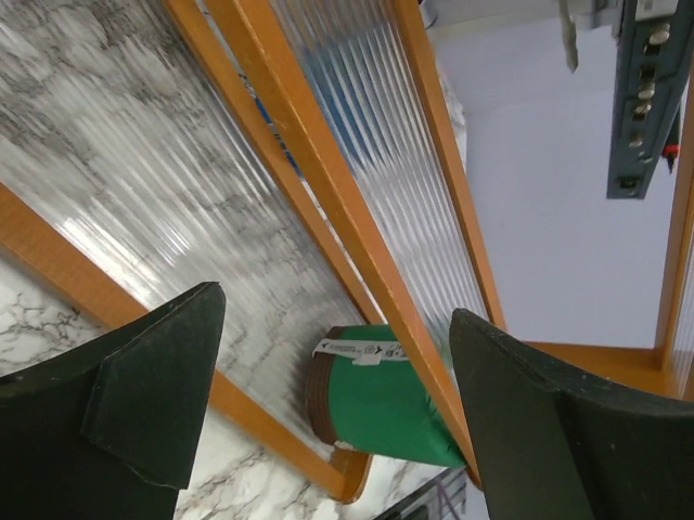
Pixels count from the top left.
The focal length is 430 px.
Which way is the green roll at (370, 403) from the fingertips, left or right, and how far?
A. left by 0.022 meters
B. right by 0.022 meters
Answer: B.
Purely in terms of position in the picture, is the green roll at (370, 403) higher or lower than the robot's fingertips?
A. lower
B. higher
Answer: A.
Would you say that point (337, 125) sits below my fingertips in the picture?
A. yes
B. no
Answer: B.
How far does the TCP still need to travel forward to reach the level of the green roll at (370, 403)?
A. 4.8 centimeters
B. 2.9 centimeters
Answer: A.
